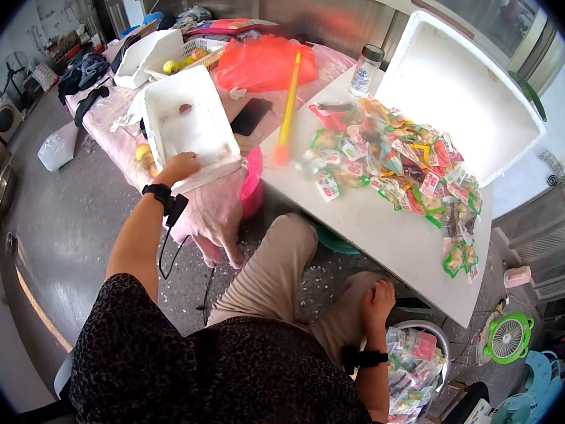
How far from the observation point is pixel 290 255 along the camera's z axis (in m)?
0.478

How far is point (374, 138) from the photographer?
52.4 cm

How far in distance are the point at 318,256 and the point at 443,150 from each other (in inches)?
26.09

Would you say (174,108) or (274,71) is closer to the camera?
(174,108)

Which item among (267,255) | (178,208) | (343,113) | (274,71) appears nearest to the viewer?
(178,208)

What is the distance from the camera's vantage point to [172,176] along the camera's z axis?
40.5 cm

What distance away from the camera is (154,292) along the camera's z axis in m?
0.277

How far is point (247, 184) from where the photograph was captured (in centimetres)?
50.4

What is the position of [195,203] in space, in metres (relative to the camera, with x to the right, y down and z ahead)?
(-0.218, -0.022, 0.512)

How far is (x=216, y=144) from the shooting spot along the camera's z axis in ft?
1.787

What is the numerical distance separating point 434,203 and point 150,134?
2.593ft

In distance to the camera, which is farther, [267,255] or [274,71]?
[274,71]

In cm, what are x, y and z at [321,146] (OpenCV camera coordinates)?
(9.9, -16.7, 52.6)

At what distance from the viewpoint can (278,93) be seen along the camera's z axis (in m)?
0.683

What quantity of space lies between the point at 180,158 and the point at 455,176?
2.567ft

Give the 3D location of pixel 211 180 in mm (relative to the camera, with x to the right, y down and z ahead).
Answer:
(-179, -81, 527)

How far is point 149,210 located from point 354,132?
47.1cm

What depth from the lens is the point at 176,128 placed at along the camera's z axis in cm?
57.8

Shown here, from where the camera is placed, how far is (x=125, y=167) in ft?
1.859

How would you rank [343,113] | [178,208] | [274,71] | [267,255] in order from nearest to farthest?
[178,208] < [267,255] < [343,113] < [274,71]

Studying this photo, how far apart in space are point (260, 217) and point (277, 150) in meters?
0.404

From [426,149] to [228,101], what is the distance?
67.7 centimetres

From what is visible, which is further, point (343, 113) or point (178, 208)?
point (343, 113)
